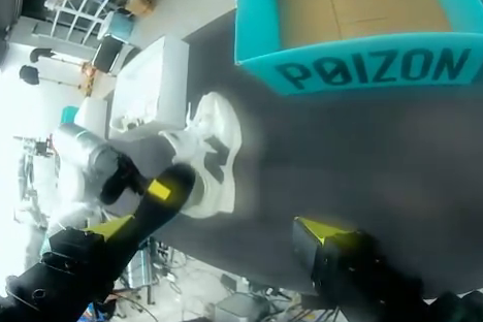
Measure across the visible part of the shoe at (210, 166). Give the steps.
Real size: about 23.4 cm
Opposite edges: (195, 113), (223, 212)
Size in the image = sqrt((223 - 195)^2 + (212 - 113)^2) = 103 px
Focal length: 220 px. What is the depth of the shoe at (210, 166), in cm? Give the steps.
Distance = focal length * real size / size in the image = 220 * 23.4 / 103 = 50.0 cm
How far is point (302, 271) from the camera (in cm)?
34.3
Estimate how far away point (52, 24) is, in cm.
326.6
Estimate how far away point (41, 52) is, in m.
3.118
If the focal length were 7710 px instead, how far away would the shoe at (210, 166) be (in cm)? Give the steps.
Distance = focal length * real size / size in the image = 7710 * 23.4 / 103 = 1751.6 cm
